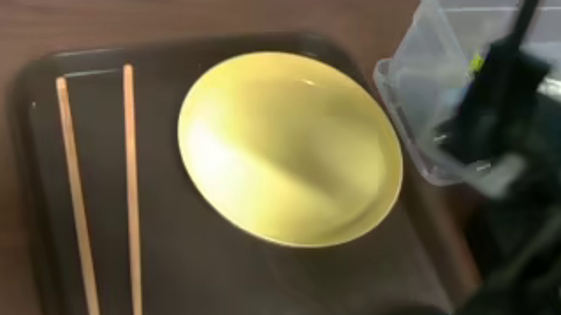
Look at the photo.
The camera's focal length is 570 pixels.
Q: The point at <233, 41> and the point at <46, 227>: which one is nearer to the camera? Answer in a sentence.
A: The point at <46, 227> is the nearer one.
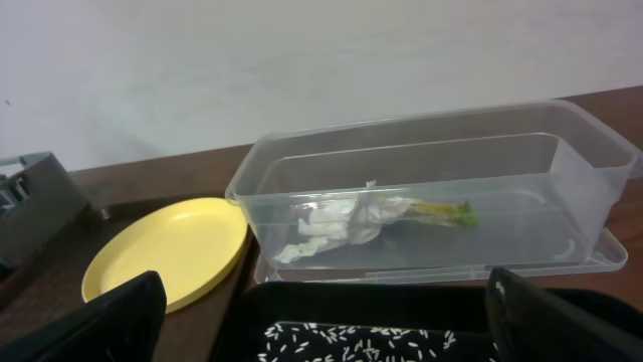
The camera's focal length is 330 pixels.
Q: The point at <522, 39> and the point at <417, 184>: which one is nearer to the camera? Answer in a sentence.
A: The point at <417, 184> is the nearer one.
